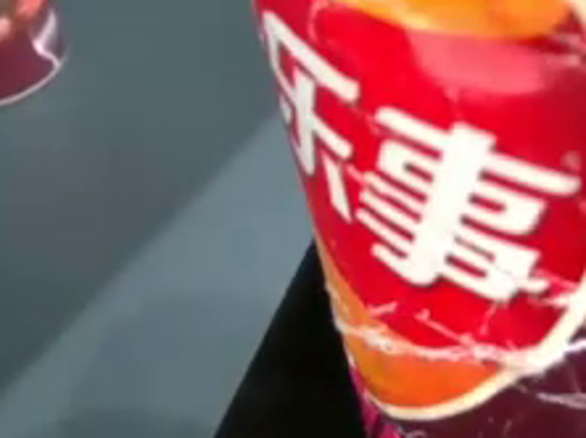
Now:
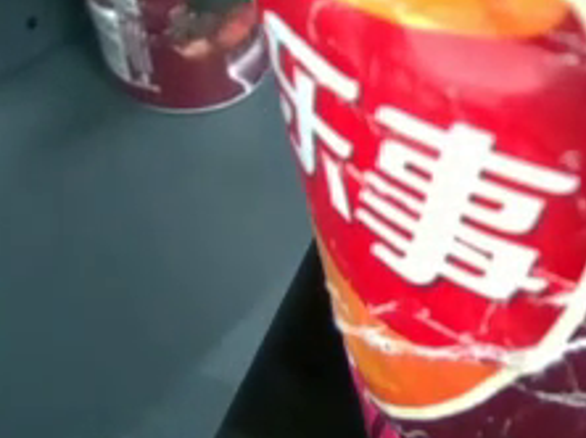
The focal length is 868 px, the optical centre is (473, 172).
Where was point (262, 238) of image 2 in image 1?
[82, 249]
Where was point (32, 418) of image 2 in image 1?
out of view
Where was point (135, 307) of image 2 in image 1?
out of view
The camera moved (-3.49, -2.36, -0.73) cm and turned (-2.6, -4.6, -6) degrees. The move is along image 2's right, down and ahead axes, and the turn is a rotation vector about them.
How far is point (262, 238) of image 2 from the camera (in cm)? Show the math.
Match in image 1: (82, 249)
Lens distortion: small
Corrected for the turn = (82, 249) rotated by (2.6, 4.6, 6) degrees = (160, 171)
Shift in x = 160 - 262 = -102 px
Pixels from centre = 160 - 473 = -313 px
Depth = (focal length × move right - pixels from centre × move ahead) / shift = (868 × (-3.49) - (-313) × (-0.73)) / (-102) = (-3029.32 - 228.49) / (-102) = -3257.81 / (-102) = 31.9 cm
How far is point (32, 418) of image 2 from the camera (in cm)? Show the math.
Match in image 1: out of view, so can't triangulate
Depth by eye ≈ 25.4 cm
